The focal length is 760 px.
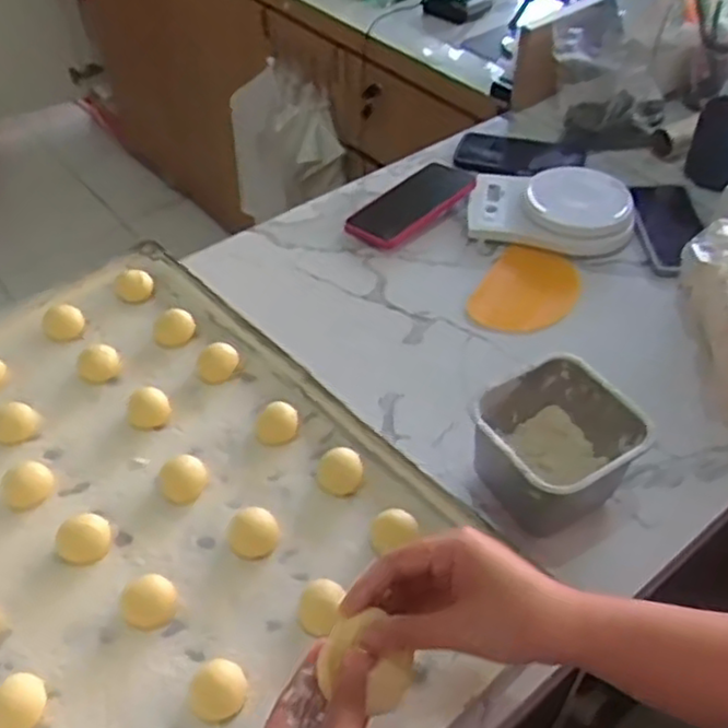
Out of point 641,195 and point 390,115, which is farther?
point 390,115

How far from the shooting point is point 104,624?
58.2 cm

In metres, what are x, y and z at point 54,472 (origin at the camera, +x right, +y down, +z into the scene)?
(-0.273, 0.096, 0.671)

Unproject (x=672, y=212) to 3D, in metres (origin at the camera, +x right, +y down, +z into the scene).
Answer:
(0.368, -0.181, 0.908)

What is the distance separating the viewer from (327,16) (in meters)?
1.377

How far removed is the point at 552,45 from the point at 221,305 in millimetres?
548

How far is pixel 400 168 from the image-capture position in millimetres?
996

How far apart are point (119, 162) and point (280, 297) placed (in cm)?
191.5

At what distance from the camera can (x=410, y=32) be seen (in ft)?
4.397

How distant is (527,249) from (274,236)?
0.295m

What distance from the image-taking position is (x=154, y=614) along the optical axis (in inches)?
22.83

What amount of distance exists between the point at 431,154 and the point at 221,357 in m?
0.440

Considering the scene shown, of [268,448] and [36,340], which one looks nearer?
[268,448]

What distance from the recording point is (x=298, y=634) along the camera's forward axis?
0.573 metres

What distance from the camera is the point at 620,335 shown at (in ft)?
2.526

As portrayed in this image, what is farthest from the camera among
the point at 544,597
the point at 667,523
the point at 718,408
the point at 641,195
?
the point at 641,195

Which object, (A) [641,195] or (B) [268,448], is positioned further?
(A) [641,195]

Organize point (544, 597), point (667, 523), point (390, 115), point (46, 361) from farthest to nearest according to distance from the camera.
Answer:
point (390, 115), point (46, 361), point (667, 523), point (544, 597)

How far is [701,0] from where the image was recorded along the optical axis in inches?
37.21

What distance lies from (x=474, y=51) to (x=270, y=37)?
53.0 centimetres

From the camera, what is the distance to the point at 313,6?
1394 mm

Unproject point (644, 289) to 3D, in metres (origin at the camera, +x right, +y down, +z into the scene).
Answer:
(0.301, -0.080, 0.817)

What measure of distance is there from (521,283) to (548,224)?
0.253 ft
